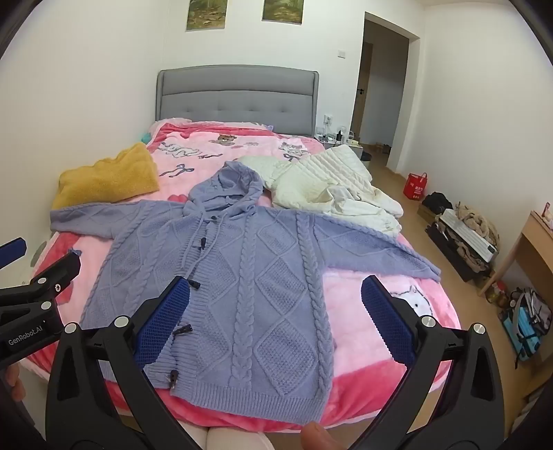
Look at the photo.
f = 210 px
point 397,91 farther than point 340,253 by:
238.5 cm.
point 242,99 distance from lens:
169.9 cm.
point 376,200 depth (from camera):
70.0 cm.
point 284,36 z-depth:
150.2 cm.
point 92,249 distance from lens:
45.2 cm.
camera depth of point 357,223:
60.0 cm.
